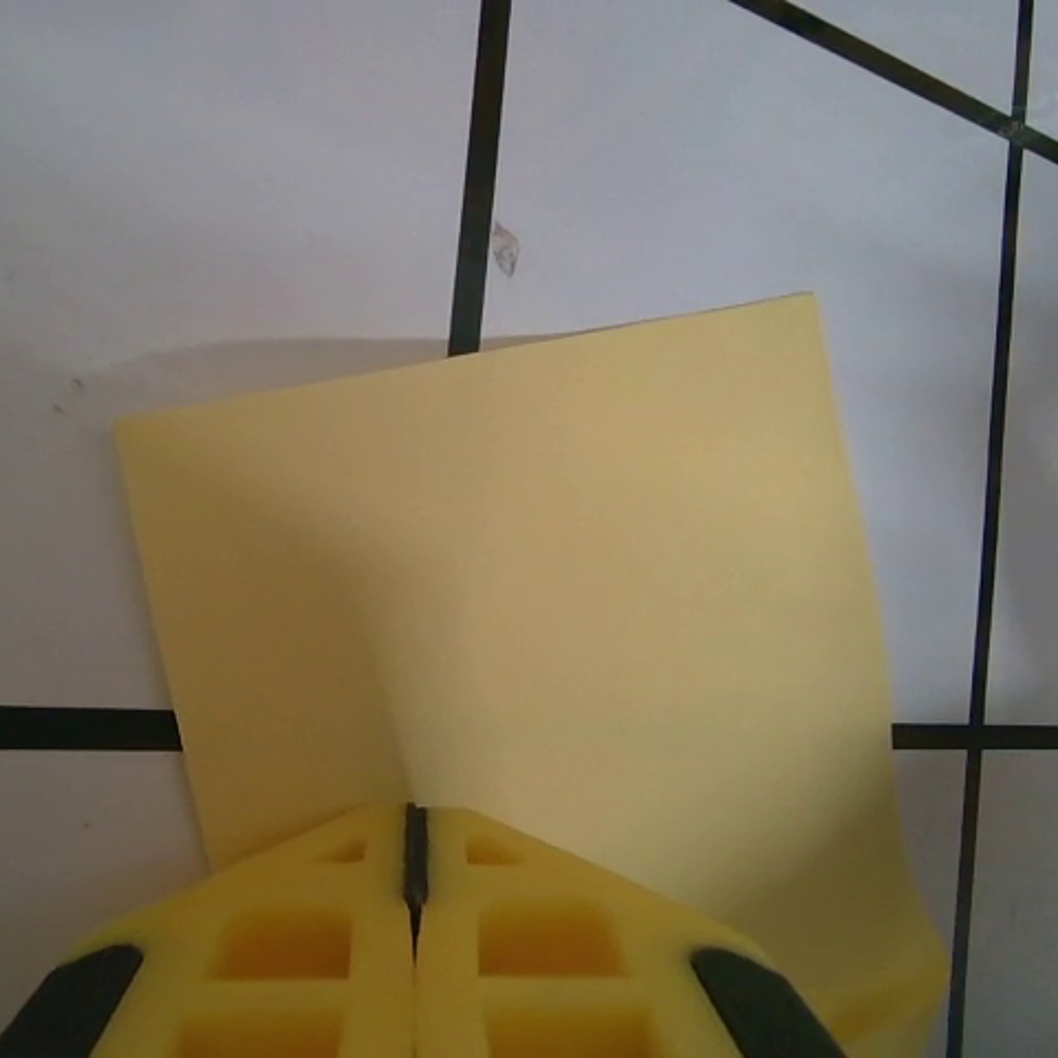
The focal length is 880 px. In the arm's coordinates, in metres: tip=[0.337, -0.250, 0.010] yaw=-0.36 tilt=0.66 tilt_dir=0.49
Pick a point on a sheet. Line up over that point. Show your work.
Sheet: pixel (521, 596)
Spot straight below the gripper: (405, 844)
Offset right in the image: about 0.015 m
Offset up in the image: about 0.028 m
Image right, in the arm's axes = (cos(yaw), sin(yaw)) = (cos(-0.36), sin(-0.36)) = (0.936, -0.352)
Image up, in the arm's axes = (-sin(yaw), cos(yaw)) = (0.352, 0.936)
Move = offset right * image right + offset up * image up = 0.015 * (0.936, -0.352) + 0.028 * (0.352, 0.936) = (0.024, 0.021) m
Goal = tip + move = (0.337, -0.250) + (0.024, 0.021) = (0.361, -0.229) m
Length of the move = sqrt(0.024^2 + 0.021^2) = 0.032 m
Lined up before the move (within 0.02 m)? 0.032 >= 0.02, so no
